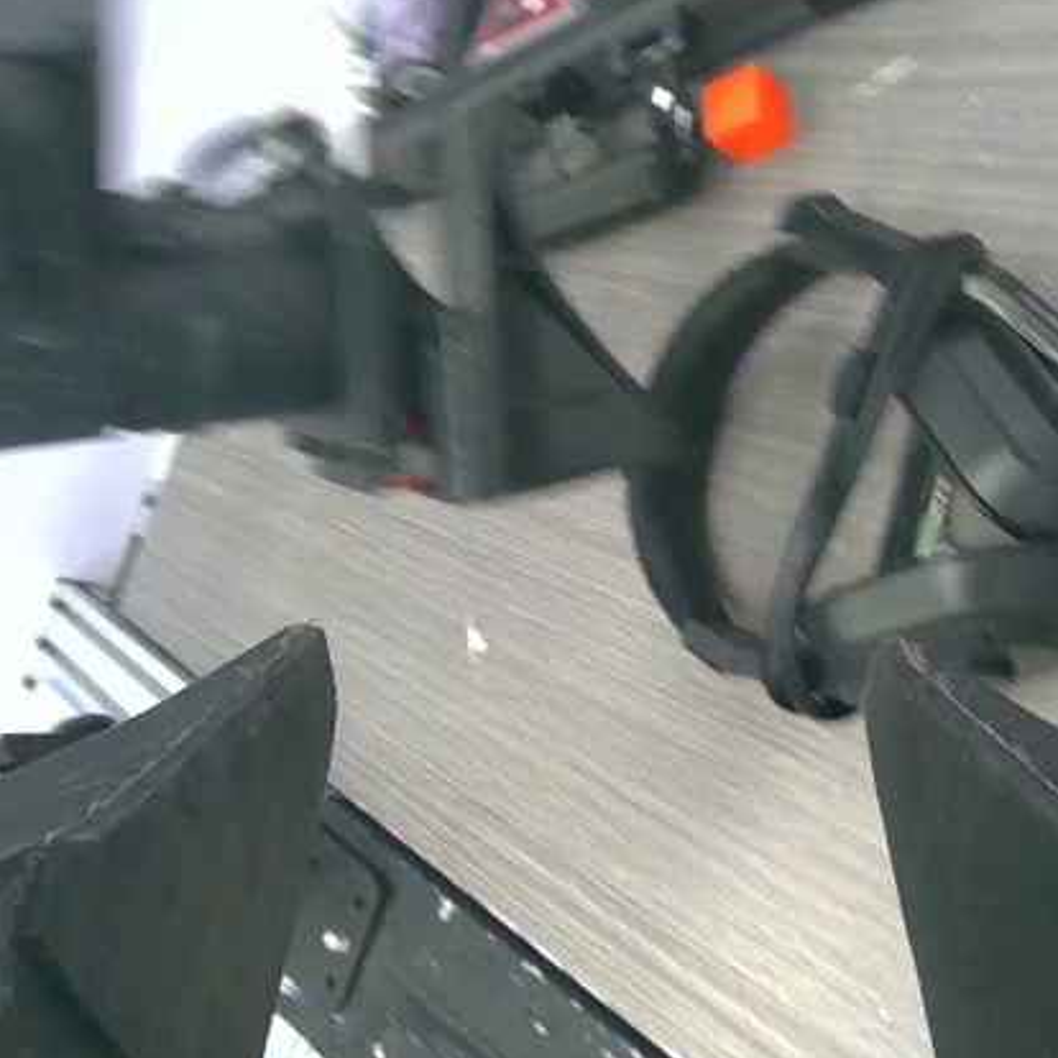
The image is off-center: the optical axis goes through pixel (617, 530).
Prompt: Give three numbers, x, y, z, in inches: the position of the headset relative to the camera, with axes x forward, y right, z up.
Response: (11.7, 4.3, 0.5)

